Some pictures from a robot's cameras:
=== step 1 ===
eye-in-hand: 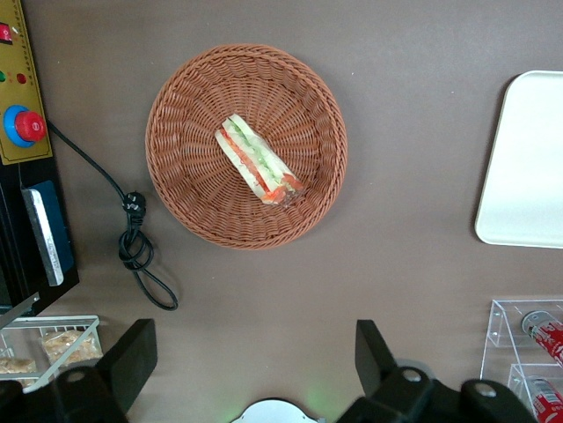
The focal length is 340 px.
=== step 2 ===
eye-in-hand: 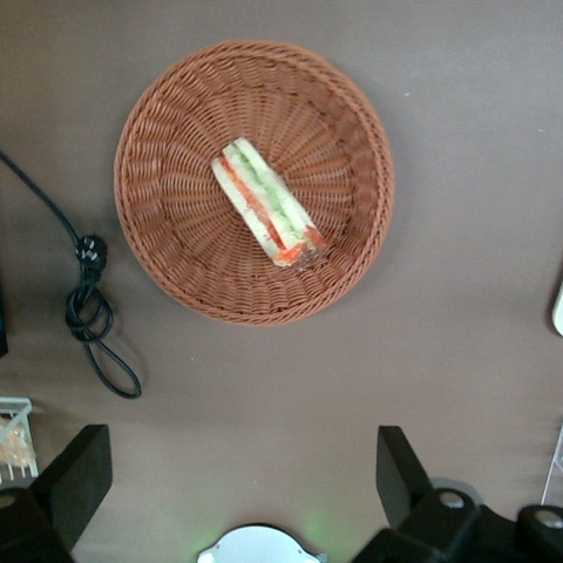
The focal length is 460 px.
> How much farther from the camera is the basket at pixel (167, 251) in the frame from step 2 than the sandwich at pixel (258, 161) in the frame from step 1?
7.2 cm
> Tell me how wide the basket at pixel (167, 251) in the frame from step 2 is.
28.9 cm
